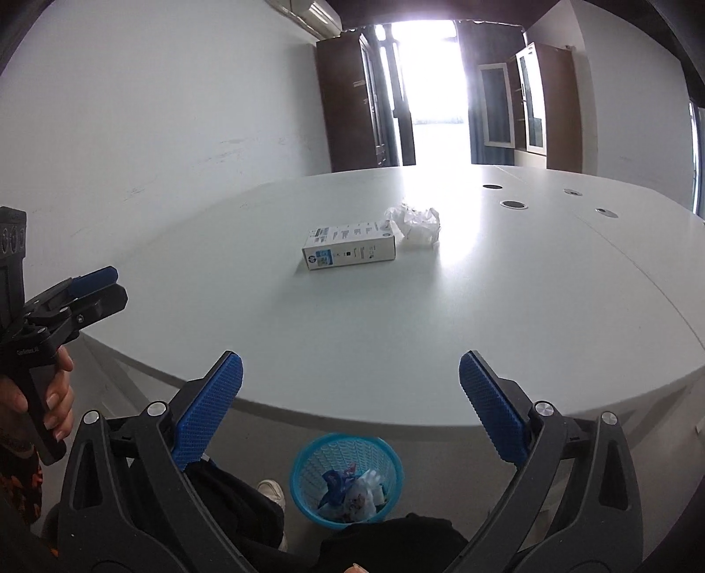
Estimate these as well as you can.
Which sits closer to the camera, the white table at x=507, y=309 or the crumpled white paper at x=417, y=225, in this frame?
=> The white table is closer to the camera.
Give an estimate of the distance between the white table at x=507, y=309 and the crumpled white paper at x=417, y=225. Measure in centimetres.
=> Around 17.4 cm, point to point.
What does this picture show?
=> A wide-angle view from a gripper with blue pads shows a white table holding a small box and a crumpled, whitish item, with a blue wastebasket below and cabinets by a bright window behind.
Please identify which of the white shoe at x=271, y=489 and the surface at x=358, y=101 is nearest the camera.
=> The white shoe at x=271, y=489 is nearer.
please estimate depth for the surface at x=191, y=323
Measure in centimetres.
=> I'd estimate 28.0 cm.
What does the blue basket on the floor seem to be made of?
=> It seems to be made of plastic.
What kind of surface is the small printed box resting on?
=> It is resting on a smooth white tabletop.
